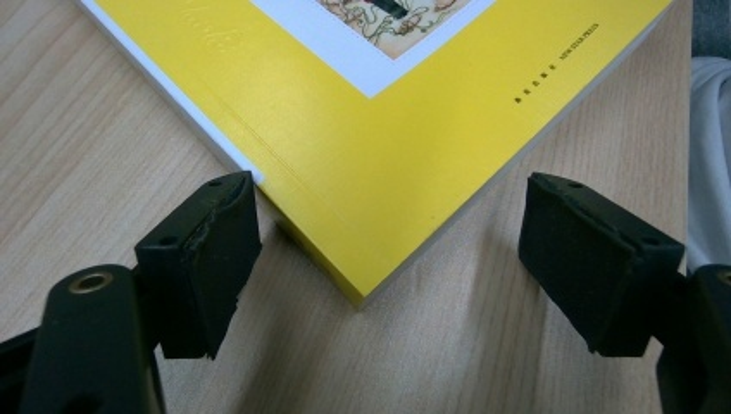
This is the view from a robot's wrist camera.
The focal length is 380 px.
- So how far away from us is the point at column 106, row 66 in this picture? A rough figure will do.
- ~0.13m
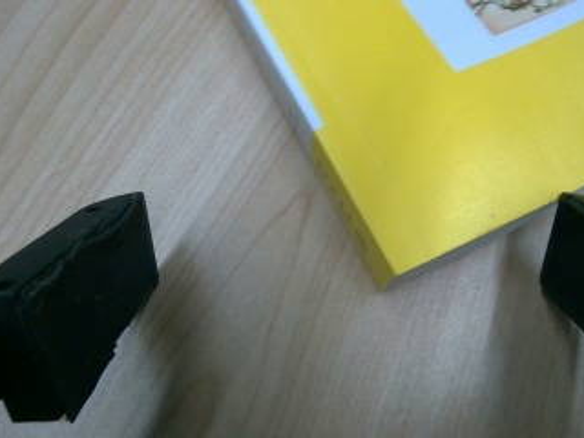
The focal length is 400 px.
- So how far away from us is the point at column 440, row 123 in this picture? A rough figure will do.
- ~0.09m
